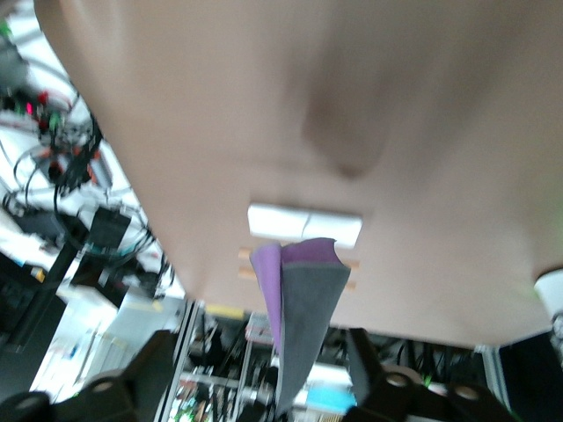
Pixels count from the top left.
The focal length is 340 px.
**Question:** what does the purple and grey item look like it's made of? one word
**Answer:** Fabric

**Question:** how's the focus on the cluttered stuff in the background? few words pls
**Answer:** Soft and blurry

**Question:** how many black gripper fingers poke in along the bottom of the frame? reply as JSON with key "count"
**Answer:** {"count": 2}

**Question:** How far ahead of the fingertips is the towel at (309,298), measured along the gripper's pointing direction?
**Answer:** 12.9 centimetres.

**Question:** The towel at (309,298), left of the hand or right of it?
**Answer:** Right.

